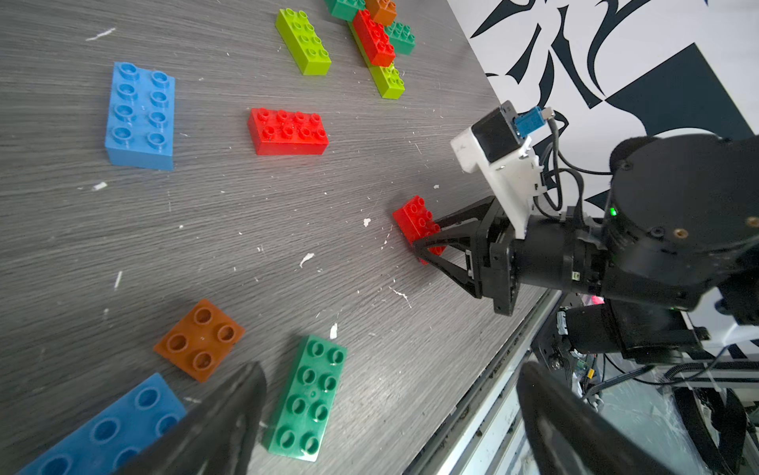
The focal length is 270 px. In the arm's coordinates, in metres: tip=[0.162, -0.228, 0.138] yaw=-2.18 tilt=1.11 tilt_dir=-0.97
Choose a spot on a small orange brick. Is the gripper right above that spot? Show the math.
Small orange brick: pixel (200, 339)
Spot straight below the gripper: (292, 384)
Offset right in the picture ~ -0.056 m
Offset up in the picture ~ 0.021 m
Picture right, in the arm's axes = (cos(yaw), sin(yaw)) = (cos(-2.18), sin(-2.18)) = (-0.572, -0.820)
Picture up, in the arm's axes = (-sin(yaw), cos(yaw)) = (0.820, -0.572)
Move = offset right * picture right + offset up * picture up = -0.056 * (-0.572, -0.820) + 0.021 * (0.820, -0.572) = (0.049, 0.034) m
Target = tip + move = (0.162, -0.228) + (0.049, 0.034) = (0.211, -0.194) m
Distance to move = sqrt(0.049**2 + 0.034**2) = 0.060 m
Lined up (within 0.02 m)? 0.060 >= 0.02, so no
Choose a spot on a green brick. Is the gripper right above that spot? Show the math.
Green brick: pixel (306, 396)
Spot straight below the gripper: (292, 384)
Offset right in the picture ~ 0.010 m
Offset up in the picture ~ -0.006 m
Picture right, in the arm's axes = (cos(yaw), sin(yaw)) = (cos(-2.18), sin(-2.18)) = (-0.572, -0.820)
Picture up, in the arm's axes = (-sin(yaw), cos(yaw)) = (0.820, -0.572)
Move = offset right * picture right + offset up * picture up = 0.010 * (-0.572, -0.820) + (-0.006) * (0.820, -0.572) = (-0.011, -0.005) m
Target = tip + move = (0.162, -0.228) + (-0.011, -0.005) = (0.151, -0.233) m
Distance to move = sqrt((-0.011)**2 + (-0.005)**2) = 0.012 m
Lined up (within 0.02 m)? 0.012 < 0.02, so yes
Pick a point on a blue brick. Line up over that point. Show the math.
Blue brick: pixel (107, 427)
Spot straight below the gripper: (292, 384)
Offset right in the picture ~ -0.081 m
Offset up in the picture ~ -0.016 m
Picture right, in the arm's axes = (cos(yaw), sin(yaw)) = (cos(-2.18), sin(-2.18)) = (-0.572, -0.820)
Picture up, in the arm's axes = (-sin(yaw), cos(yaw)) = (0.820, -0.572)
Move = offset right * picture right + offset up * picture up = -0.081 * (-0.572, -0.820) + (-0.016) * (0.820, -0.572) = (0.033, 0.076) m
Target = tip + move = (0.162, -0.228) + (0.033, 0.076) = (0.195, -0.152) m
Distance to move = sqrt(0.033**2 + 0.076**2) = 0.083 m
Lined up before the move (within 0.02 m)? 0.083 >= 0.02, so no
